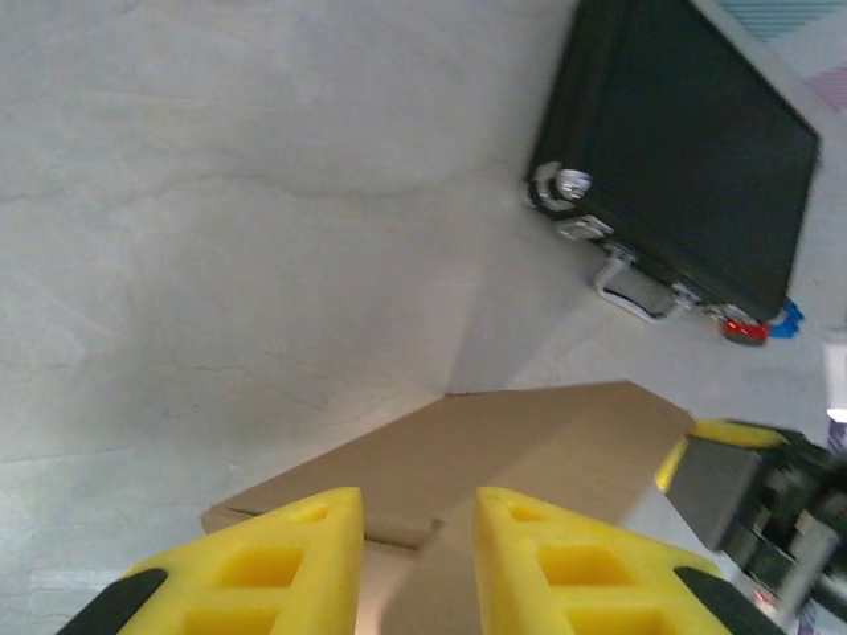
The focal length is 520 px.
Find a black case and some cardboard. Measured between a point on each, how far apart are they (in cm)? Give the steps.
Black case: at (675, 159), depth ≈ 41.2 cm
Cardboard: at (584, 449), depth ≈ 21.9 cm
Gap across the image ≈ 22.8 cm
Depth gap = 41.2 − 21.9 = 19.3 cm
Straight-line distance = √(gap across the image² + depth gap²) = √(22.8² + 19.3²) = 29.9 cm
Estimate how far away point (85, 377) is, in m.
0.284
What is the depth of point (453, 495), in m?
0.172
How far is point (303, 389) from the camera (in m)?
0.341
